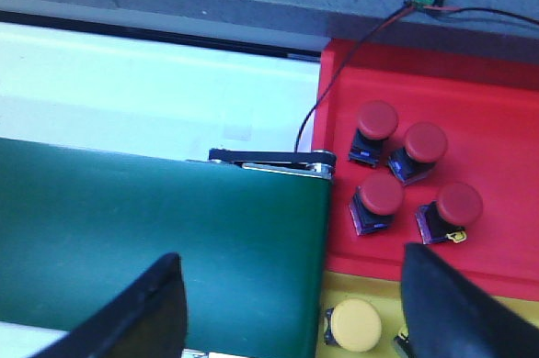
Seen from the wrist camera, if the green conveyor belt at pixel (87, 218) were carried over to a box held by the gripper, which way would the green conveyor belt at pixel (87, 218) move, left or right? Right.
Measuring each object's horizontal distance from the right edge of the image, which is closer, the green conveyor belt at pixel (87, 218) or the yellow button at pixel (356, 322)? The yellow button.
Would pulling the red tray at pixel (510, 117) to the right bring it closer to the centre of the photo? No.
